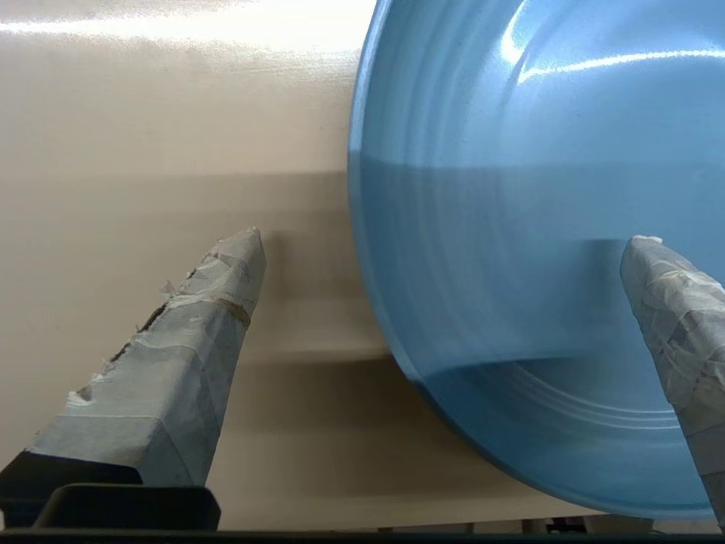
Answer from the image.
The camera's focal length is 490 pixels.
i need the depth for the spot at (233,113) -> Maybe 14.6 cm.
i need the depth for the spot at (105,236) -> Maybe 15.3 cm.
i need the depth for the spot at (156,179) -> Maybe 15.0 cm.
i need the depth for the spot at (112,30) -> Maybe 14.7 cm.
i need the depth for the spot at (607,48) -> Maybe 13.0 cm.
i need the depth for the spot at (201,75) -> Maybe 14.5 cm.
